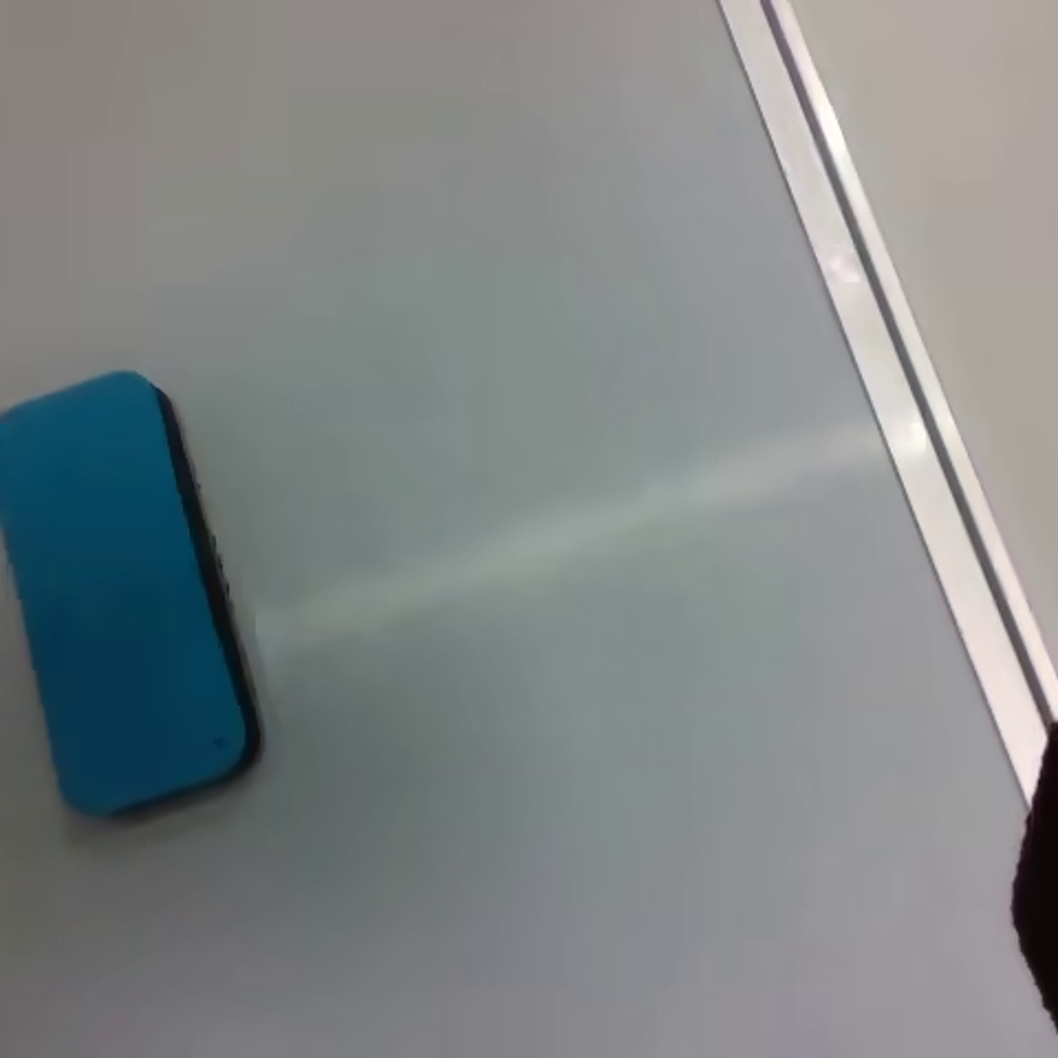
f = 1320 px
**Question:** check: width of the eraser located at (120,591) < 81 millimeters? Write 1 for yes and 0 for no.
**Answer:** 1

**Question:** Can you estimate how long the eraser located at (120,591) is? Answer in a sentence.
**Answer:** I'd guess 125 millimeters.

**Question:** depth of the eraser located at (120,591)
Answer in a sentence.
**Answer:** I'd say 368 millimeters.

